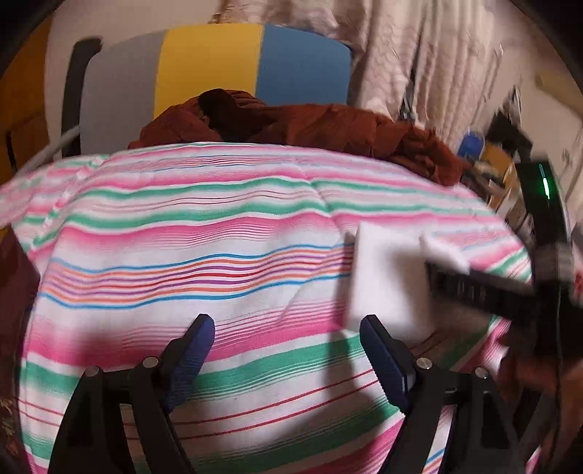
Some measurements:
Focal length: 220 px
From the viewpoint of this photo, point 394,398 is 0.066 metres away.
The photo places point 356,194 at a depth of 0.254 metres.
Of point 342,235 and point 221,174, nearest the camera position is point 342,235.
